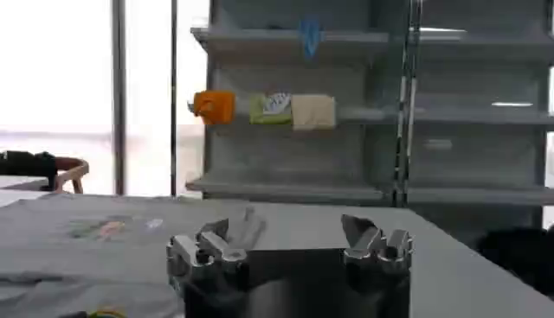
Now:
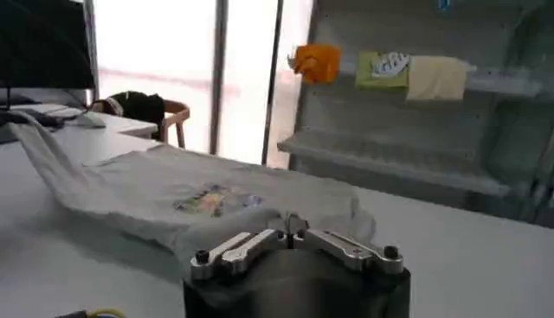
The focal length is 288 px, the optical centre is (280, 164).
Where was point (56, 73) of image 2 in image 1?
out of view
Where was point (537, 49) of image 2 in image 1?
[378, 87]
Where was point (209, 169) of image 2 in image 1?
[109, 205]
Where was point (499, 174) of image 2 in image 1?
[375, 183]
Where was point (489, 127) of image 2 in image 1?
[363, 148]
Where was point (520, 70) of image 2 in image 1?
[373, 103]
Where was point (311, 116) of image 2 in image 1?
[217, 156]
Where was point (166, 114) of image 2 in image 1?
[59, 172]
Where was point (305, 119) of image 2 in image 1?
[213, 159]
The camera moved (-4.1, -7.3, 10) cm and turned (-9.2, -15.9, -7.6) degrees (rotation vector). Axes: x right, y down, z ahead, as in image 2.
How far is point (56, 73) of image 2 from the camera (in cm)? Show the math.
In image 1: out of view, so can't triangulate
Depth by eye ≈ 105.9 cm
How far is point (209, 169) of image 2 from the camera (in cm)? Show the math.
In image 1: (109, 205)
Lens distortion: small
With the camera's turn undone = (109, 205) rotated by (9.2, 15.9, 7.6) degrees = (204, 141)
Parallax in y = 141 - 169 = -28 px
Pixels from centre = 141 - 164 = -23 px
Depth = (focal length * move down - pixels from centre * move ahead) / parallax = (288 * (-7.3) - (-23) * 10) / (-28) = (-2102.4 - (-230)) / (-28) = -1872.4 / (-28) = 66.9 cm
